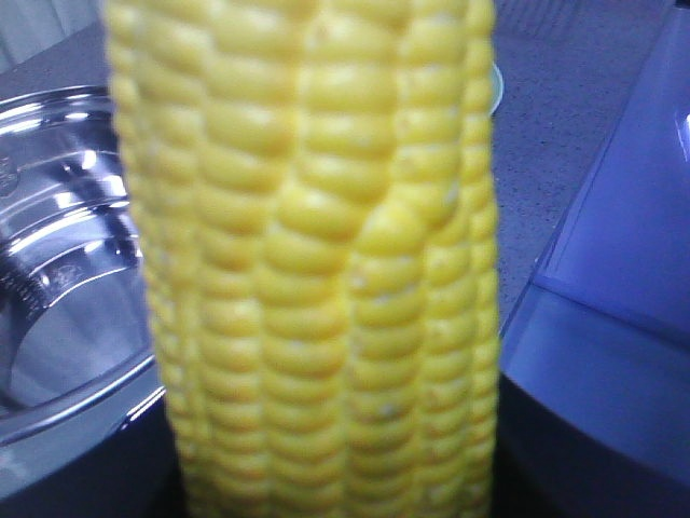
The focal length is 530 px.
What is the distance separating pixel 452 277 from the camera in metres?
0.071

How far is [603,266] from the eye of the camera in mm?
1182

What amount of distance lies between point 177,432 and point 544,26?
0.678 meters

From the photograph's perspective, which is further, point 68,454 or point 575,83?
point 575,83

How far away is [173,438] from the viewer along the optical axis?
81 millimetres

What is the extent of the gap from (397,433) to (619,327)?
1.307 meters

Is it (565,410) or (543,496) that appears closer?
(543,496)

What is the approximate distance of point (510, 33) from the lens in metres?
0.623

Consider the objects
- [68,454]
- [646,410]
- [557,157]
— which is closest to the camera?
[68,454]

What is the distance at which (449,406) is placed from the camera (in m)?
0.075

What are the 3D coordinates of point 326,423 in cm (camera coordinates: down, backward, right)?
(2.5, -7.1, -0.1)

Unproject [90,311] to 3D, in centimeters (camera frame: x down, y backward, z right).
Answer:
(5.0, -36.6, -16.4)

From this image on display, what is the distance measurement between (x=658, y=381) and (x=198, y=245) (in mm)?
1302

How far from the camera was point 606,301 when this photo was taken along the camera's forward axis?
1.238 meters

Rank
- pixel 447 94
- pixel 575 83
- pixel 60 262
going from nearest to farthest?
1. pixel 447 94
2. pixel 60 262
3. pixel 575 83

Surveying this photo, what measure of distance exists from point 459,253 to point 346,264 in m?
0.017

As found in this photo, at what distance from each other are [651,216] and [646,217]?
1.0cm

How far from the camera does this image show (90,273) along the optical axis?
1.255 feet

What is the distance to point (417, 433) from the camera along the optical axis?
2.94 inches

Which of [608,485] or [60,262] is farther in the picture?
[60,262]

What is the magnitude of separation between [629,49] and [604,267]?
705mm

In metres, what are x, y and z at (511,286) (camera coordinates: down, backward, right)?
(0.036, -0.397, 0.136)

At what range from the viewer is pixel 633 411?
108.3cm
